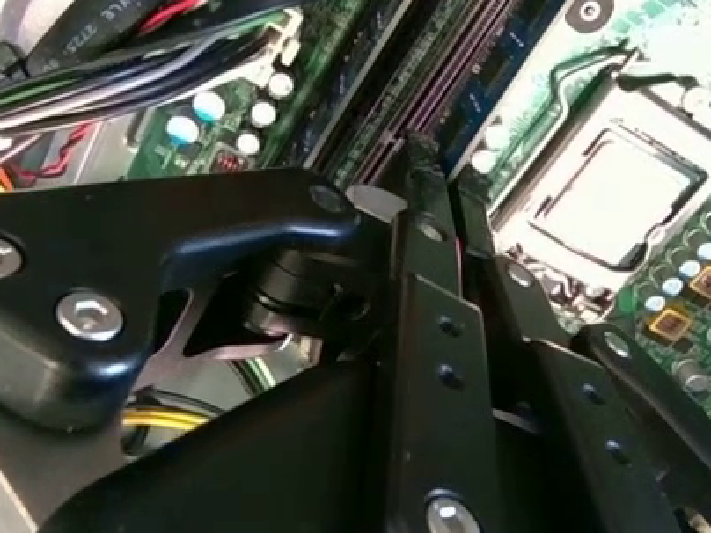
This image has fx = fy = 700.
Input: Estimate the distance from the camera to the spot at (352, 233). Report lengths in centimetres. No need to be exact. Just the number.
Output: 12
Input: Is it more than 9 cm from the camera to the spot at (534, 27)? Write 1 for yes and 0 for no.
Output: 1
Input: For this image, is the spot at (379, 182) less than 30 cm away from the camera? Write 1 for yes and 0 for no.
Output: 1
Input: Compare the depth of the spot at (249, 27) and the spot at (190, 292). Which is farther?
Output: spot at (249, 27)
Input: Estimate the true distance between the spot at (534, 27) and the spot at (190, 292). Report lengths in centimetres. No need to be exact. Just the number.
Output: 11
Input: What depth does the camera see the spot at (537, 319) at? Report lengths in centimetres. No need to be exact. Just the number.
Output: 12
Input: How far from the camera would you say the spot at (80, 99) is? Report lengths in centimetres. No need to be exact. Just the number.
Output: 11
